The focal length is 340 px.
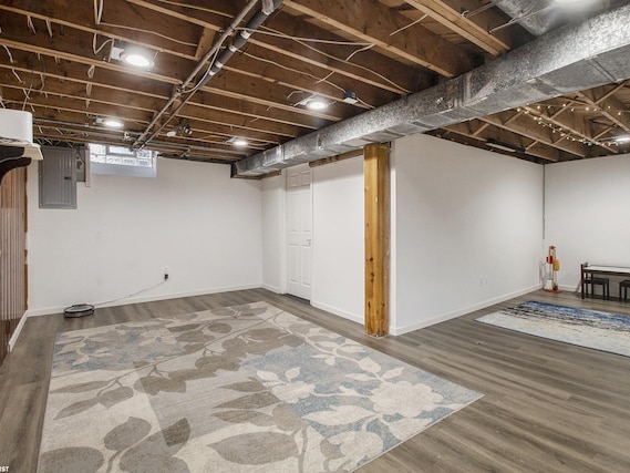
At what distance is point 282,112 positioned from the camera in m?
3.97

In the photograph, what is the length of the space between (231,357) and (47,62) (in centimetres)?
299

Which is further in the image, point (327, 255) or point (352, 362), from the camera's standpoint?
point (327, 255)

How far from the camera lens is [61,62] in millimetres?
2765

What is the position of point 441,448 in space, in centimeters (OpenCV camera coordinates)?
(76, 128, 204)

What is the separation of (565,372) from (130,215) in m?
6.25

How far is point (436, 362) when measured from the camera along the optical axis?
327cm

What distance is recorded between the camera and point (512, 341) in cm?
382

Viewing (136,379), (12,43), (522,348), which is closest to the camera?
(12,43)

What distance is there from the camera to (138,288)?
19.3 feet

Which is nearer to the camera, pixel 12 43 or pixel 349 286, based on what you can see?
pixel 12 43

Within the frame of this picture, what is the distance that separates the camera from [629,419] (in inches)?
90.7

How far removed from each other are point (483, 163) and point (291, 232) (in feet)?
11.1

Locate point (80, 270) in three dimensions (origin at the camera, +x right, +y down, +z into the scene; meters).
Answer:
(-3.69, 0.54, 5.39)

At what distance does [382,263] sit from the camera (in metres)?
4.06

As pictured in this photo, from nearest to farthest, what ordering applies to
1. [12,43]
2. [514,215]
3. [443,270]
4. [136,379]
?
[12,43] → [136,379] → [443,270] → [514,215]

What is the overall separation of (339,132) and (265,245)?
3691 millimetres

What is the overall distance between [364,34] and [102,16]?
1.63 meters

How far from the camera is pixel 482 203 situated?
205 inches

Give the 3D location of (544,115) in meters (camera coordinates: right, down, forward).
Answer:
(2.53, -1.33, 3.72)

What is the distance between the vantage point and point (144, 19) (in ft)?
7.33

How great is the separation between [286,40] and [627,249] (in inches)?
269

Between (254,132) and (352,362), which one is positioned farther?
(254,132)
